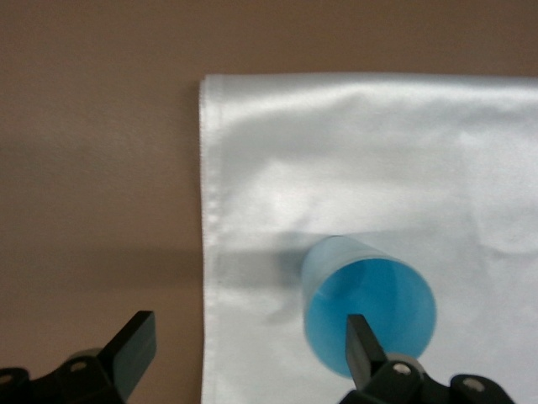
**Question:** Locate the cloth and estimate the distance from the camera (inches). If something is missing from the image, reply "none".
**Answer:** 378,168, 9.9 in

